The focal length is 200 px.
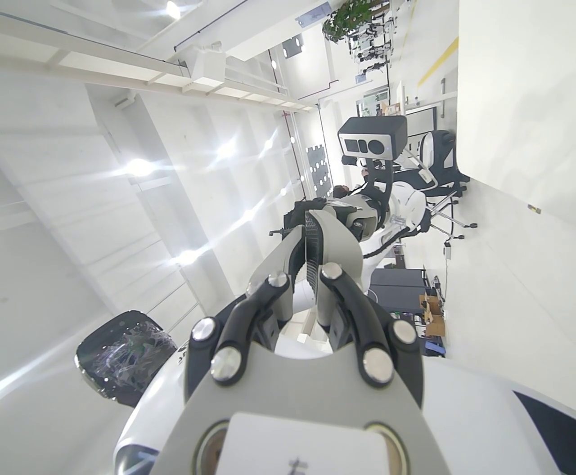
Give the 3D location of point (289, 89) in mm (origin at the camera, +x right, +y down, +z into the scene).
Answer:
(-553, -4566, 6891)

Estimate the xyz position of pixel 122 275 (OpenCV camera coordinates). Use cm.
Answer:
(-353.2, 104.2, 388.4)

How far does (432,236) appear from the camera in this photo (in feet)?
12.22

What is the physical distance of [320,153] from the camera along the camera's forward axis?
741.9cm

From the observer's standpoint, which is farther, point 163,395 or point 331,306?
point 163,395

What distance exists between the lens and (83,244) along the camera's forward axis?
11.380ft

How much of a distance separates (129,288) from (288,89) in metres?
7.10

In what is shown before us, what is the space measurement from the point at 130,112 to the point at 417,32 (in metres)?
5.71

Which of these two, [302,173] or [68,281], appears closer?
[68,281]

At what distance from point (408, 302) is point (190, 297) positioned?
5.00 metres

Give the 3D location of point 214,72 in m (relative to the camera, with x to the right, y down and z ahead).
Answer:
(-1.974, -3.280, 4.385)

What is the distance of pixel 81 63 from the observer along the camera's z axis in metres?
3.24

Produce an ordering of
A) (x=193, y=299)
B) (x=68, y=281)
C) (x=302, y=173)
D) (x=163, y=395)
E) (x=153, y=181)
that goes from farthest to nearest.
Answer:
(x=302, y=173)
(x=193, y=299)
(x=153, y=181)
(x=68, y=281)
(x=163, y=395)

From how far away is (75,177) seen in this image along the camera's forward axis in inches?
133.89

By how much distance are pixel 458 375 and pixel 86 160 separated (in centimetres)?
537.8

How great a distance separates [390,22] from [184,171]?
5632mm

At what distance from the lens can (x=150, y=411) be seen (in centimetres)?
32.3

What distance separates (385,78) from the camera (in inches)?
229.23

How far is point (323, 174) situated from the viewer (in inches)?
299.40

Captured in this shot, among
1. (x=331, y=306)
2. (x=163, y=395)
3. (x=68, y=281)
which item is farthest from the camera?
(x=68, y=281)

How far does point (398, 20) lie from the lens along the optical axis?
168.57 inches

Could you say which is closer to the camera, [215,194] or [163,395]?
[163,395]

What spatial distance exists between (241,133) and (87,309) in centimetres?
507.1
